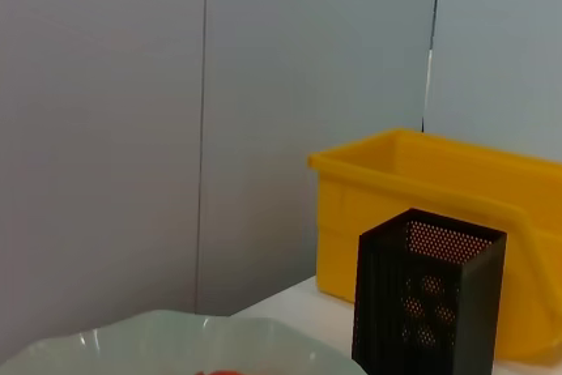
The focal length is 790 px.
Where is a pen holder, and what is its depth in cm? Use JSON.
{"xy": [430, 268], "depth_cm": 46.1}
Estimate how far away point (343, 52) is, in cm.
76.9
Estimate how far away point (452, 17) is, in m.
0.917
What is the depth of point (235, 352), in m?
0.475
